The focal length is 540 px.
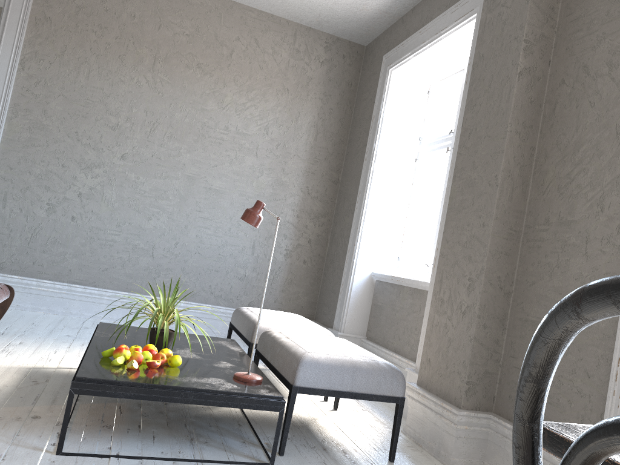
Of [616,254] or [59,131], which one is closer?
[616,254]

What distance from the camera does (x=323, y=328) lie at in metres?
3.62

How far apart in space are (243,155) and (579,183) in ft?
11.7

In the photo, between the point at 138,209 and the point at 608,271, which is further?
the point at 138,209

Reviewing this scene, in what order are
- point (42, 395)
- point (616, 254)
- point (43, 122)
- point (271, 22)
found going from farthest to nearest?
1. point (271, 22)
2. point (43, 122)
3. point (42, 395)
4. point (616, 254)

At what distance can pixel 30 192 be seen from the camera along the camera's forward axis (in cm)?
475

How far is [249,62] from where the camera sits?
5.41 m

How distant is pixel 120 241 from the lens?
16.4 feet

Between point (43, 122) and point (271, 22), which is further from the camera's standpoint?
point (271, 22)

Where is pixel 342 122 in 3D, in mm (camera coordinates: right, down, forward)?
(99, -1178, 5751)

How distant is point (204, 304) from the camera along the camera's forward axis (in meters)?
5.22

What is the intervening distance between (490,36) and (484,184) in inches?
36.7

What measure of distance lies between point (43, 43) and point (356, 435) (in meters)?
4.31

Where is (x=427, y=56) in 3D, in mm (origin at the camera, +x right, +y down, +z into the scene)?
(797, -1481, 4517)

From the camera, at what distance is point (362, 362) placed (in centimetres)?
261

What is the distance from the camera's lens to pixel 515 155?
2.83m

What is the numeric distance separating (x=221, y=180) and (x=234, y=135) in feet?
1.54

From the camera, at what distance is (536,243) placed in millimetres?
2731

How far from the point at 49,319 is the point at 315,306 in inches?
97.7

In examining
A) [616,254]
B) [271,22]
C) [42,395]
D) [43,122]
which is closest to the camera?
[616,254]

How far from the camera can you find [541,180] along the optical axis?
110 inches

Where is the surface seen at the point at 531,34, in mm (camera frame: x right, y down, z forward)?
(1057, -1055, 2861)

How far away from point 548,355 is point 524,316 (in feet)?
8.14
